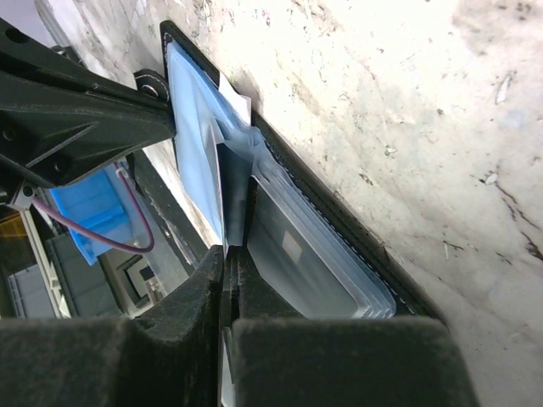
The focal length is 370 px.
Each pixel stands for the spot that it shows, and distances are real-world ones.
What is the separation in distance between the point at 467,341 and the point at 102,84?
6.91 inches

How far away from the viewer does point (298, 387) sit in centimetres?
3.0

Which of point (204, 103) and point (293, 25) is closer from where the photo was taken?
point (293, 25)

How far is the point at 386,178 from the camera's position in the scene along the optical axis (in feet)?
0.294

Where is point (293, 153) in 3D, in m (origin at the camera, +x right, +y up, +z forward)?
(0.007, 0.016, 0.120)

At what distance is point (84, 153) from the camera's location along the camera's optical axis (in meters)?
0.195

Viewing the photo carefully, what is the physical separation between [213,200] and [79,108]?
7.4 centimetres

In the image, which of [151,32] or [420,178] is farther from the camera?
[151,32]

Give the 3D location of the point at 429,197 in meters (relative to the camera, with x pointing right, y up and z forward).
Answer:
(0.034, 0.001, 0.082)

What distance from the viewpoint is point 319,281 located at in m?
0.120

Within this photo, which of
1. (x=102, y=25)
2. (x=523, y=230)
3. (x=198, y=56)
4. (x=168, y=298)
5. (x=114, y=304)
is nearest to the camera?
(x=523, y=230)

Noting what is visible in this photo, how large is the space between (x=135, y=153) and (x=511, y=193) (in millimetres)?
355

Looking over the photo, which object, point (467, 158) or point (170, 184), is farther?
point (170, 184)

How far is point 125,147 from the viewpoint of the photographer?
19.0cm

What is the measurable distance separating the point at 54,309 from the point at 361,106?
2.309 metres

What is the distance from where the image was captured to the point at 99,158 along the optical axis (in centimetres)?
19.4

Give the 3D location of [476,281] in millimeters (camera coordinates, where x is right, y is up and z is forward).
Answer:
(43, -17, 81)

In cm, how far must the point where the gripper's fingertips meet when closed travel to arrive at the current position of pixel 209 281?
4.8

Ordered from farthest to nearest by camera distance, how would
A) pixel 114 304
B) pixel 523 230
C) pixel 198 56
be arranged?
pixel 114 304 > pixel 198 56 > pixel 523 230

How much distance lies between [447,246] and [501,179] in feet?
0.071

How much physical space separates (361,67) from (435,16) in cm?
2.0

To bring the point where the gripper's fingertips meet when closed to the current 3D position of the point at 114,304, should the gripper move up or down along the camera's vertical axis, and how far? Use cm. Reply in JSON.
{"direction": "down", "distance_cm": 52.4}

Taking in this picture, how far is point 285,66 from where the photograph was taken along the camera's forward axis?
0.103m

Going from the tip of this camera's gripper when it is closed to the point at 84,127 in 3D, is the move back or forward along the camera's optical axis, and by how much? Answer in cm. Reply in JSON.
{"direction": "forward", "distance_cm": 2.5}

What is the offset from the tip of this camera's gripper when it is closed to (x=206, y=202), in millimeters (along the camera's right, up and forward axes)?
(-16, 20, 37)

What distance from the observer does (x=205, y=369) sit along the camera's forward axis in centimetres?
6.0

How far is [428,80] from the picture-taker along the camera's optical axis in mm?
70
